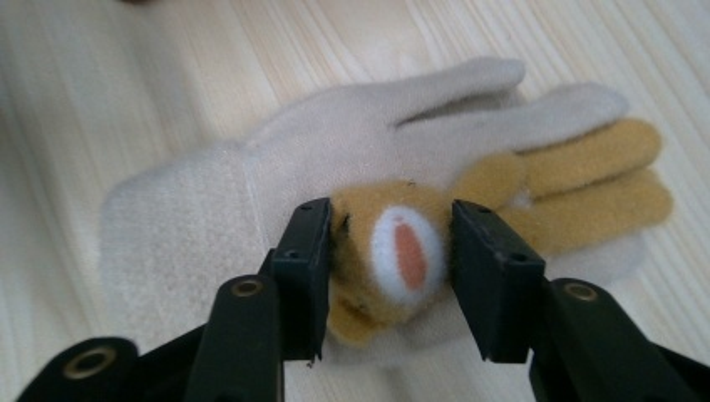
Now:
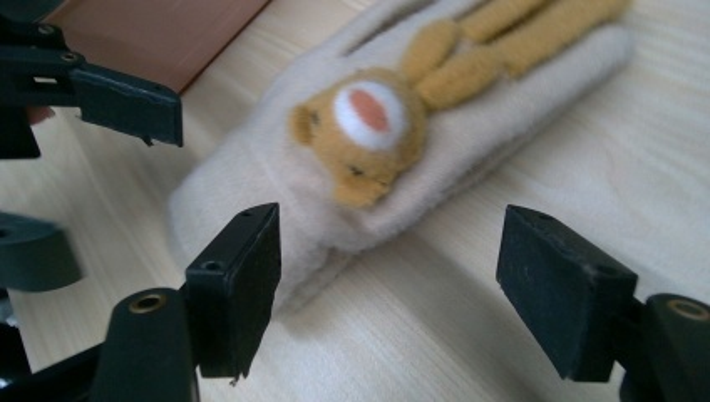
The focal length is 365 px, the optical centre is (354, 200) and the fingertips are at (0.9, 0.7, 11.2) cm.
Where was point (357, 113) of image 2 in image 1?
[397, 258]
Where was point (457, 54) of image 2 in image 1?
[511, 207]
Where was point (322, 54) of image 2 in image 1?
[371, 108]
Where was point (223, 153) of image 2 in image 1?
[207, 170]
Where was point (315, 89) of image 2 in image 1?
[352, 165]
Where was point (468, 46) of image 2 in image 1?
[524, 198]
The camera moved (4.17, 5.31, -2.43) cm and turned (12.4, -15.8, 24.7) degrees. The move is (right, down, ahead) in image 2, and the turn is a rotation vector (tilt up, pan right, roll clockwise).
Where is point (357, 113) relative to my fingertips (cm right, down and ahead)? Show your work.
In image 1: (397, 258)
Lens distortion: small
Corrected for the turn = (397, 258) rotated by (-12.4, 15.8, -24.7) degrees = (551, 299)
Parallax in x = 551 - 357 = 194 px
Pixels from centre = 551 - 354 = 197 px
Depth = (focal length · move right - pixels from centre · move ahead) / parallax = (365 · 4.17 - 197 · (-2.43)) / 194 = (1522.05 - (-478.71)) / 194 = 2000.76 / 194 = 10.3 cm
Right of the camera = (x - centre x) · depth / focal length = (357 - 354) · 10.3 / 365 = 0.1 cm
Down from the camera = (y - centre y) · depth / focal length = (113 - 200) · 10.3 / 365 = -2.5 cm
Offset = (right, down, depth) - fingertips = (0.1, -2.5, 10.3) - (0.9, 0.7, 11.2) = (-0.8, -3.2, -0.9) cm
Would the fingertips close on that exact spot? no
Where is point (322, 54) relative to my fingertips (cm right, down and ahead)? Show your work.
In image 1: (371, 108)
Lens distortion: small
Corrected for the turn = (371, 108) rotated by (-12.4, 15.8, -24.7) degrees = (446, 165)
Parallax in x = 446 - 322 = 124 px
Pixels from centre = 446 - 354 = 92 px
Depth = (focal length · move right - pixels from centre · move ahead) / parallax = (365 · 4.17 - 92 · (-2.43)) / 124 = (1522.05 - (-223.56)) / 124 = 1745.61 / 124 = 14.1 cm
Right of the camera = (x - centre x) · depth / focal length = (322 - 354) · 14.1 / 365 = -1.2 cm
Down from the camera = (y - centre y) · depth / focal length = (54 - 200) · 14.1 / 365 = -5.6 cm
Offset = (right, down, depth) - fingertips = (-1.2, -5.6, 14.1) - (0.9, 0.7, 11.2) = (-2.1, -6.3, 2.9) cm
Would the fingertips close on that exact spot? no
